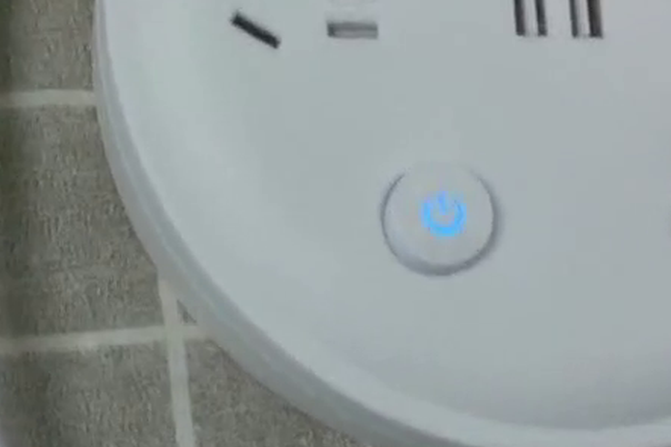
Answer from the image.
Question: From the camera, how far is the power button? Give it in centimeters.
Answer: 19.6 centimeters.

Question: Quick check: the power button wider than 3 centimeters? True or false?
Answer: False.

